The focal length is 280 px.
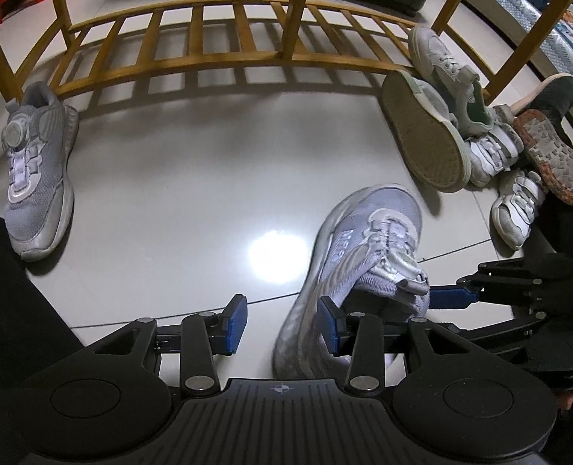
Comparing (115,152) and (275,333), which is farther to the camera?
(115,152)

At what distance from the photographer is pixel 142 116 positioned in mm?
292

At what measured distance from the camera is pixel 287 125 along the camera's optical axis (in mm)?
320

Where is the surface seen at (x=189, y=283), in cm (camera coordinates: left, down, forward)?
(8.5, 4.5, 23.5)

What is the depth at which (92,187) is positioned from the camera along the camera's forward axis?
24.9 centimetres

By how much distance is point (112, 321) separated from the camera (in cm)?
20.8

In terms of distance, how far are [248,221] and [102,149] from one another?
0.655 feet

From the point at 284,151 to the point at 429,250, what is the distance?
0.199 meters

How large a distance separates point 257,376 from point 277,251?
0.115m

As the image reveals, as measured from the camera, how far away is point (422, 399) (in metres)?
0.050

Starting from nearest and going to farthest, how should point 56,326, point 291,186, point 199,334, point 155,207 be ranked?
point 199,334
point 56,326
point 155,207
point 291,186

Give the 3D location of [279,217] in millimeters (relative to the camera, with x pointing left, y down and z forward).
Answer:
(7, -15, 273)

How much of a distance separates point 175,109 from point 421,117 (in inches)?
11.79

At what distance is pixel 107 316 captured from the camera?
208 mm

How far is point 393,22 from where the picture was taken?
446mm

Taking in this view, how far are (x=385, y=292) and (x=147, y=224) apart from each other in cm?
21.7

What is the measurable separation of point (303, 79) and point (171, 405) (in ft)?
1.331

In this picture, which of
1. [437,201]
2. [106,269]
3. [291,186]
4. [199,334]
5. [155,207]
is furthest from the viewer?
[437,201]

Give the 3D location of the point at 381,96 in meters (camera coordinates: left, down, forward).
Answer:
(-0.140, -0.200, 0.363)

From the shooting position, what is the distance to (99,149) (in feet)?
0.876

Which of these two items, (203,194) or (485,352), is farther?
(203,194)

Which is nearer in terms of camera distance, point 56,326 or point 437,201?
point 56,326

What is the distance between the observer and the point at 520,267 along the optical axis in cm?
15.9
